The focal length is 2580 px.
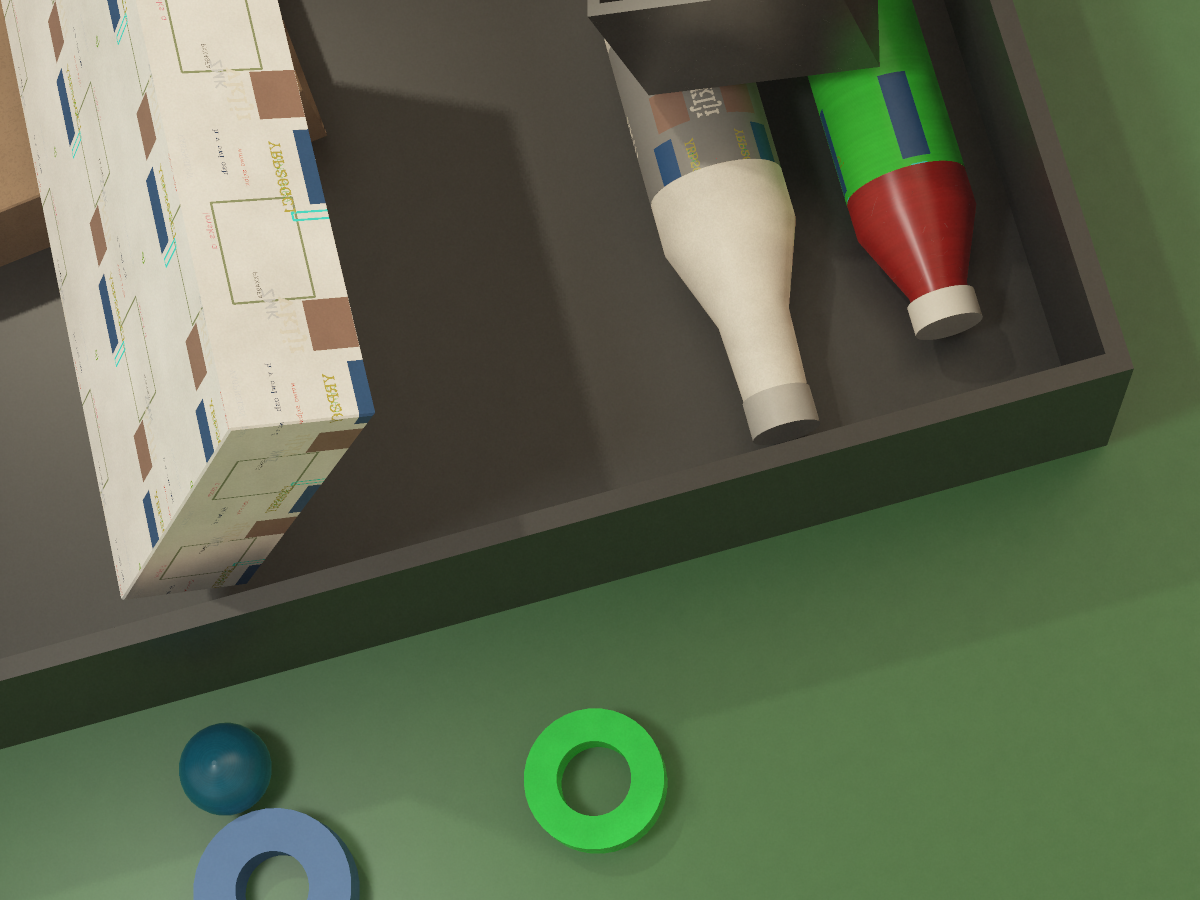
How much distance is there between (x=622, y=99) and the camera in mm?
1151

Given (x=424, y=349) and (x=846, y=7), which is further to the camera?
(x=424, y=349)

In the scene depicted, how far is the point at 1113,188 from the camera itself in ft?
3.800

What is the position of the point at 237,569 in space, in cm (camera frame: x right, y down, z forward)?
(-14.9, 4.9, 106.1)

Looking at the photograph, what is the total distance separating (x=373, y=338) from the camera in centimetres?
117.3

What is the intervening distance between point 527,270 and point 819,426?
152 mm

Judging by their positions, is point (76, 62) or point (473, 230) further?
point (473, 230)

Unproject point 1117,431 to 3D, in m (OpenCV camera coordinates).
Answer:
(0.227, -0.008, 1.130)

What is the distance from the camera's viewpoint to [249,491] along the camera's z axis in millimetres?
969

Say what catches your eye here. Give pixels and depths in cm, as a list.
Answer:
- ball (225,769): 109.3 cm

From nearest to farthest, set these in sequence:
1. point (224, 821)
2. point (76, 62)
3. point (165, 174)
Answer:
point (165, 174), point (76, 62), point (224, 821)

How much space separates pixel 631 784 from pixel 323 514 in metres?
0.188

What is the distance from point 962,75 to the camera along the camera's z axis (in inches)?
46.29

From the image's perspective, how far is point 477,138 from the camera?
3.911 ft

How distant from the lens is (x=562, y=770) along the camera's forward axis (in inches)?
43.79

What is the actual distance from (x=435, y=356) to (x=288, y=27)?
0.589 feet

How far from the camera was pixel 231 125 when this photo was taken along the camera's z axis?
3.097 feet

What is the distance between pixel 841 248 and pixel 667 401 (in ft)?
0.345
